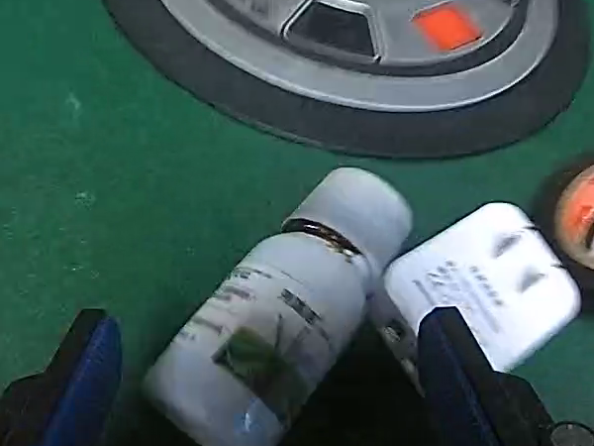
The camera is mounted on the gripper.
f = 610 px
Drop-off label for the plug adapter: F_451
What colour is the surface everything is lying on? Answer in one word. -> Green
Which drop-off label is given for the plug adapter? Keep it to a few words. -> F_451
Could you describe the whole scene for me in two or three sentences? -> A white bottle with a printed label lies on a green surface beside a white plug adapter, with two dark gripper fingers reaching in from the bottom edge. At the top is part of a large round grey and black design with an orange patch, and another round orange and black shape is partly visible at the right.
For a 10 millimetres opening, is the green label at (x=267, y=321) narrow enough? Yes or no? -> no
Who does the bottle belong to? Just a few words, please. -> Can't tell from the photo.
